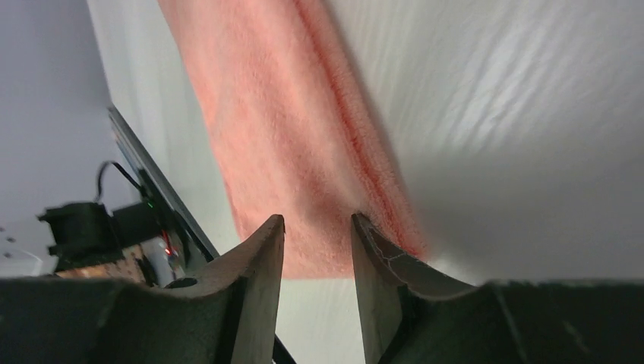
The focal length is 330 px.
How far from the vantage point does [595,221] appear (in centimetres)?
8.6

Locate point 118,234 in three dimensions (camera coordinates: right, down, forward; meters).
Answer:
(-0.288, 0.073, 0.464)

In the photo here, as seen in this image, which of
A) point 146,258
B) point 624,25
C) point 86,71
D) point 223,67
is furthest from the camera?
point 146,258

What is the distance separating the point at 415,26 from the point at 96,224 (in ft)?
1.591

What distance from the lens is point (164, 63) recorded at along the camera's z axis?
0.311m

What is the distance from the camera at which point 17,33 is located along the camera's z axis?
20.79 inches

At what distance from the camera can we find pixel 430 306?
0.044 metres

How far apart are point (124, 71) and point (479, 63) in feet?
1.618

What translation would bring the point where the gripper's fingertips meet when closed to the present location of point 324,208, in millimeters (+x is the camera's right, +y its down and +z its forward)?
(4, -4, 23)

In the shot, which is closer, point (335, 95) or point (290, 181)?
point (335, 95)

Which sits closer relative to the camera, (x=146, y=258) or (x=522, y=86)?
(x=522, y=86)

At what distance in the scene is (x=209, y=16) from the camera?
0.639 feet

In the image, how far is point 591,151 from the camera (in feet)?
0.269

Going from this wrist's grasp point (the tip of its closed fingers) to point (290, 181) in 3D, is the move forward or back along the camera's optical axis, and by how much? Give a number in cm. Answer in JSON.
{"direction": "forward", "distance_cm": 3.8}

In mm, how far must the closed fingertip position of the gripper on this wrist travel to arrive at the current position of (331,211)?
21

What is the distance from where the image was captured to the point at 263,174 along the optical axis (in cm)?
20.5

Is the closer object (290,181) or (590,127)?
(590,127)

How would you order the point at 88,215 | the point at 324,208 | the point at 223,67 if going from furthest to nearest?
the point at 88,215
the point at 223,67
the point at 324,208

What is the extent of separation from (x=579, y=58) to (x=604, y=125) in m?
0.017

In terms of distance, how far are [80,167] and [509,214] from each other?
32.59 inches

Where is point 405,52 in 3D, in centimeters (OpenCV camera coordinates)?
(3.0, -4.6, 11.4)

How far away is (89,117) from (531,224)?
2.573ft

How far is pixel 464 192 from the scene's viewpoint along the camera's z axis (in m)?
0.112

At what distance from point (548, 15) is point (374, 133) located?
68 millimetres

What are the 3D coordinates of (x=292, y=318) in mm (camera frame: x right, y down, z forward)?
(-22, 107, 259)

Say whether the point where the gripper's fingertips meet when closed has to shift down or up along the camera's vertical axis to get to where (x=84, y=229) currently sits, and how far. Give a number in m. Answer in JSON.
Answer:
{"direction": "down", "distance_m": 0.044}

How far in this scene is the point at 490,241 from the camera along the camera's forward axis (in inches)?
4.34
